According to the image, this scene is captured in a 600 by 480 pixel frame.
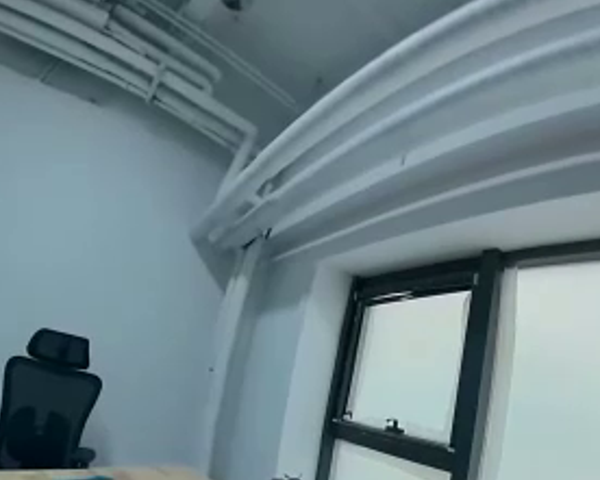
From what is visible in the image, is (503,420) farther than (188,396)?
No

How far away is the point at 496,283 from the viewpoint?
1148mm

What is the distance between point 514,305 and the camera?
43.26 inches

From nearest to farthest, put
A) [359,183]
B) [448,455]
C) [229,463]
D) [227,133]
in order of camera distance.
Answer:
1. [448,455]
2. [359,183]
3. [229,463]
4. [227,133]

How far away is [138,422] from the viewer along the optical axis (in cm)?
211.4

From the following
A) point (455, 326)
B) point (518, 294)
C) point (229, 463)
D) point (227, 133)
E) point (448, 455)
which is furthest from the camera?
point (227, 133)

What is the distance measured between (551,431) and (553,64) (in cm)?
116.4

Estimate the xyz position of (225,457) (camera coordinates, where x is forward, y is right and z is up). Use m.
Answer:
(1.958, -0.598, -1.349)

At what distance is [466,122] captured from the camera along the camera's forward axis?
986 millimetres

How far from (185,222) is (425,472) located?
2354 mm

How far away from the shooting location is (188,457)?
216.2 cm

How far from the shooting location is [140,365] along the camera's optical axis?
88.36 inches

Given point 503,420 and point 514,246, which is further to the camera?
point 514,246

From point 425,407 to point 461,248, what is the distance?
2.395ft

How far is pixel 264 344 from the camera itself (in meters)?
2.07

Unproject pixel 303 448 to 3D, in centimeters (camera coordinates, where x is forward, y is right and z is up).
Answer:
(152.6, -5.4, -105.2)

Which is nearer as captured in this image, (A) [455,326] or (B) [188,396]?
(A) [455,326]

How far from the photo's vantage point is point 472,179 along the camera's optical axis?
46.44 inches

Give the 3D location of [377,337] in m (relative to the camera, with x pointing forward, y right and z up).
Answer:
(1.684, 0.391, -0.510)

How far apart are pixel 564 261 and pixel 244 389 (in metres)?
1.98

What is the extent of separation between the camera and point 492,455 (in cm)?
86.3

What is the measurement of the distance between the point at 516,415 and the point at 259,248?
1.91 metres

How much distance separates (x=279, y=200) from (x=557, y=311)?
1.43 m
